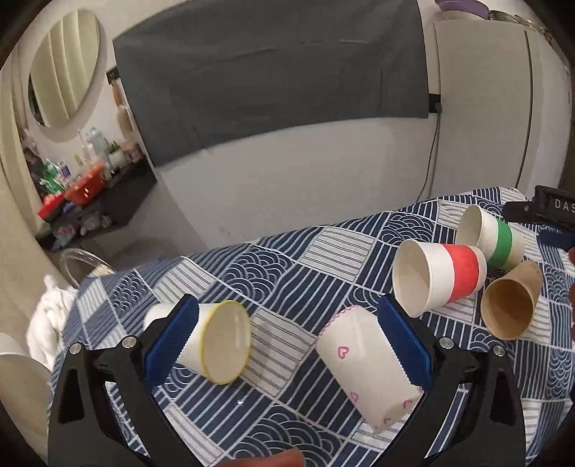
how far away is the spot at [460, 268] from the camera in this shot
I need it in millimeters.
That's 153 mm.
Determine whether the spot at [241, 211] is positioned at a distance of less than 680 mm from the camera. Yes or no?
no
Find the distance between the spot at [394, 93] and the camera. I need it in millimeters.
Roughly 646 mm from the viewpoint.
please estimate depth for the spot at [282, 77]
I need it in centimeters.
The spot at [282, 77] sits about 59.8 cm away.
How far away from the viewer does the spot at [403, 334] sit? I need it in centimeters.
Depth: 7.8 cm.
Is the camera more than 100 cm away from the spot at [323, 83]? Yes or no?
no
